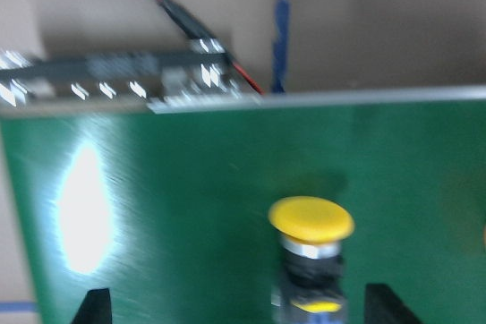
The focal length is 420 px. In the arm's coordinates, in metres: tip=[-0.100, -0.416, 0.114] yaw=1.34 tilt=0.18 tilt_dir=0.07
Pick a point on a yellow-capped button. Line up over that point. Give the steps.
Yellow-capped button: pixel (311, 220)
Going straight down, the gripper lands at: (218, 217)
Gap right in the picture ≈ 0.045 m
Gap up in the picture ≈ 0.005 m
Picture right, in the arm's axes = (cos(yaw), sin(yaw)) = (cos(1.34), sin(1.34)) = (0.229, 0.973)
Picture up, in the arm's axes = (-sin(yaw), cos(yaw)) = (-0.973, 0.229)
Move = gap right * picture right + gap up * picture up = 0.045 * (0.229, 0.973) + 0.005 * (-0.973, 0.229) = (0.005, 0.045) m
Goal = tip + move = (-0.100, -0.416) + (0.005, 0.045) = (-0.095, -0.371) m
Distance to move = sqrt(0.005^2 + 0.045^2) = 0.045 m
Lined up to begin with (within 0.02 m)? 0.045 >= 0.02, so no
